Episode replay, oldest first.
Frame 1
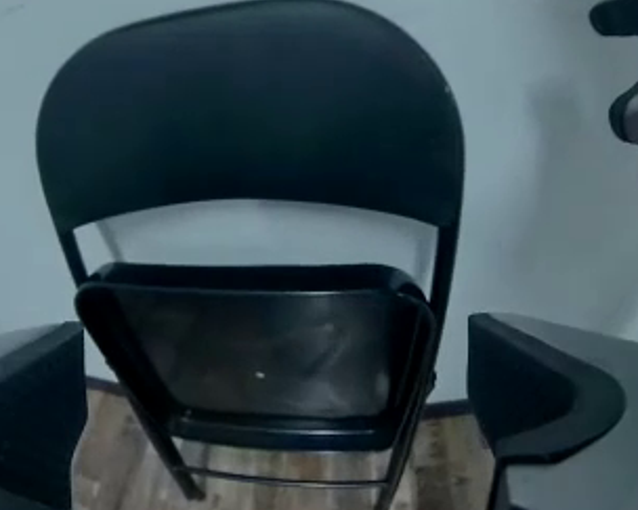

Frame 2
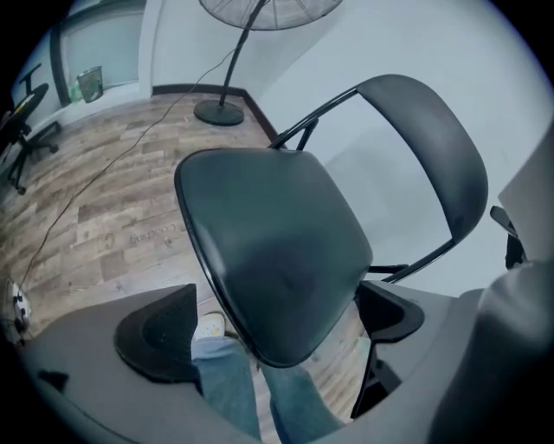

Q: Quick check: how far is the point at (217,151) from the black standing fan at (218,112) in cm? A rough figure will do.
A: roughly 101 cm
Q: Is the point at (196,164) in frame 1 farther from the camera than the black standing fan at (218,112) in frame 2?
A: no
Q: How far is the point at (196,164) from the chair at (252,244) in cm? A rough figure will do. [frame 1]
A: roughly 16 cm
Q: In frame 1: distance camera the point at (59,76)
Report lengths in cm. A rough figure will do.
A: roughly 22 cm
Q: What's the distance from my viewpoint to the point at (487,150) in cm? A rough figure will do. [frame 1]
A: roughly 32 cm
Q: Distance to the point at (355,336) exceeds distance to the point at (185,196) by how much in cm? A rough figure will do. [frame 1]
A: roughly 9 cm
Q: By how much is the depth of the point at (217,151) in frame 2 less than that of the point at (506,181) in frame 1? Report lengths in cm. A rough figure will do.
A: 15 cm
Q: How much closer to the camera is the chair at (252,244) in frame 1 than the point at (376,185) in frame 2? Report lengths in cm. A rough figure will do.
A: 11 cm
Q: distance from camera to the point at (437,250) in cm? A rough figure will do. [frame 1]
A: roughly 32 cm
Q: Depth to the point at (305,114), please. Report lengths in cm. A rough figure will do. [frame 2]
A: roughly 68 cm
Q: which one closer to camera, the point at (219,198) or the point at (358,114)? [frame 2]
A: the point at (219,198)
